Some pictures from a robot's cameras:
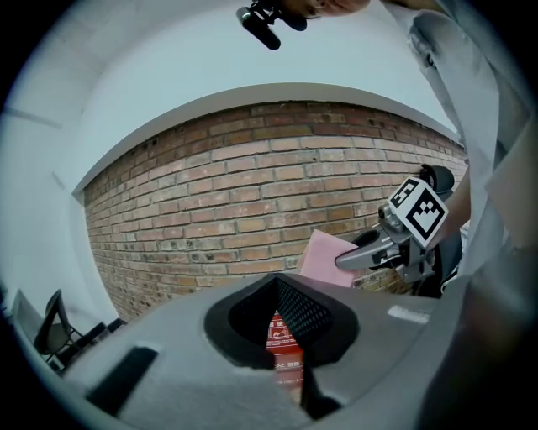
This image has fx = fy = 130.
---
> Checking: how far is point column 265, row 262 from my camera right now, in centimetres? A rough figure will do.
49cm
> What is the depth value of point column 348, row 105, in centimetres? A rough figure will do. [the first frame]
44cm
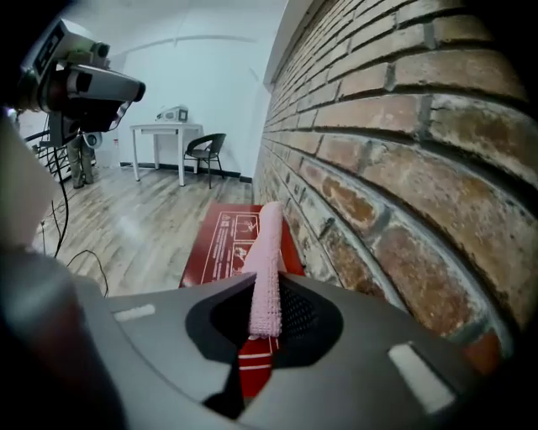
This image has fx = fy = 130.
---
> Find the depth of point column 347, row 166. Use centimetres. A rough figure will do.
16cm
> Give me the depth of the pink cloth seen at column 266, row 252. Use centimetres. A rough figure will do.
10cm
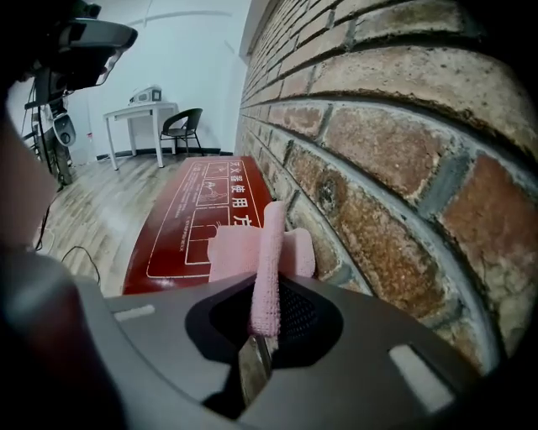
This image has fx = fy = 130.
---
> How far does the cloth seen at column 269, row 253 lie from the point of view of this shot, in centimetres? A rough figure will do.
10cm
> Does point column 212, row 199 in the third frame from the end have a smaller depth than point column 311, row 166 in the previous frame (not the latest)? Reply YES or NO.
NO
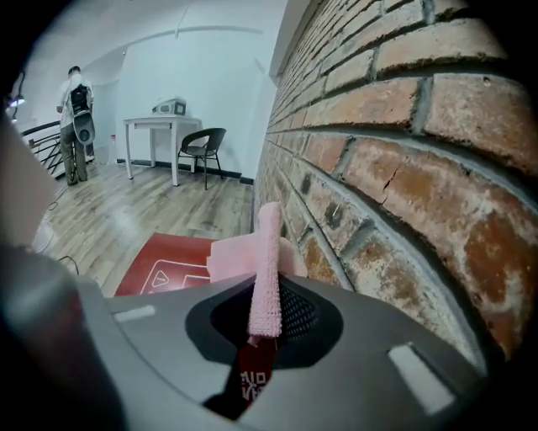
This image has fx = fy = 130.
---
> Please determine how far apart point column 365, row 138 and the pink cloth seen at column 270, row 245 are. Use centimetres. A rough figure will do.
13cm
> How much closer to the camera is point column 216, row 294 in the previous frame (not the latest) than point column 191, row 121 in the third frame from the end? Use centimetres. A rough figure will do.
140cm
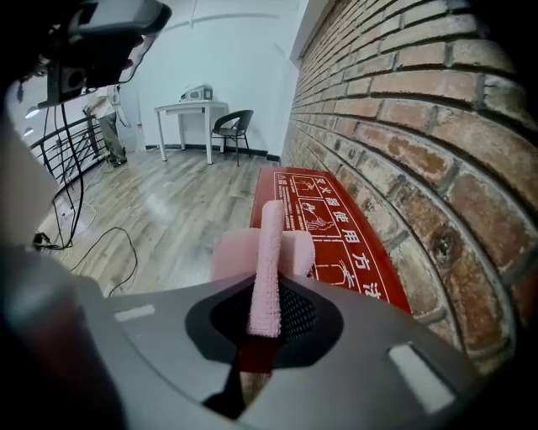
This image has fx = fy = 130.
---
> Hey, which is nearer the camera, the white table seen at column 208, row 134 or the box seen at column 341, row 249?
The box
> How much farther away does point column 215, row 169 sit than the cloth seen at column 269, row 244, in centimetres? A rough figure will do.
134cm
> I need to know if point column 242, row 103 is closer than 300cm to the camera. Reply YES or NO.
YES
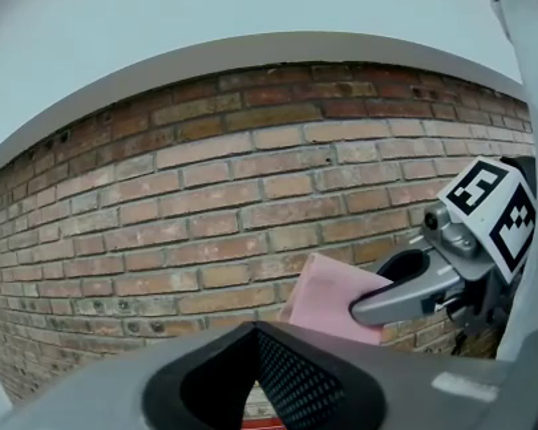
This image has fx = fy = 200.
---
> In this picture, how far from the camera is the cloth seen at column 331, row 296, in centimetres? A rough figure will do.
18cm
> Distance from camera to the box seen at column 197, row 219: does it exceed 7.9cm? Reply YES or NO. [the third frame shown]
YES
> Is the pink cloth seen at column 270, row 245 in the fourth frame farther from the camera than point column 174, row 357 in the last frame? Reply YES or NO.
YES
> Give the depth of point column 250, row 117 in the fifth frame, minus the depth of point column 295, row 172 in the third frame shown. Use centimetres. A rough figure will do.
120cm
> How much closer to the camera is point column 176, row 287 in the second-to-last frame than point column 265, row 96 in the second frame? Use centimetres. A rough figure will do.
85cm
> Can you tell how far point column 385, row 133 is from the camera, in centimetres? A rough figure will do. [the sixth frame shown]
48cm
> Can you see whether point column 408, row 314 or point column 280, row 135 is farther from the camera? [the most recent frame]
Point column 280, row 135
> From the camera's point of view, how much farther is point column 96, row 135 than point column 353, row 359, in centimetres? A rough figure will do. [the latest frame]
37cm
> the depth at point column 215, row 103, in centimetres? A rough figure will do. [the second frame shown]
138cm
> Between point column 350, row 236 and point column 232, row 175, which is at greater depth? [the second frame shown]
Point column 232, row 175
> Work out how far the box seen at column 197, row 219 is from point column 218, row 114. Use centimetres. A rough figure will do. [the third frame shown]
200cm
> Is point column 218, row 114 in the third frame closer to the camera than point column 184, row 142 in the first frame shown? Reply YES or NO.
NO
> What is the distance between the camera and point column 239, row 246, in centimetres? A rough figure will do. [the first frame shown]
49cm
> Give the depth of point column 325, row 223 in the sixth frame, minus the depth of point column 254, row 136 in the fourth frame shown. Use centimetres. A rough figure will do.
-100cm
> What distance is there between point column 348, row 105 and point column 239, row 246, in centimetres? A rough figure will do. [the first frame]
81cm
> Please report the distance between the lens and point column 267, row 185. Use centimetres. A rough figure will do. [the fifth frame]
24cm
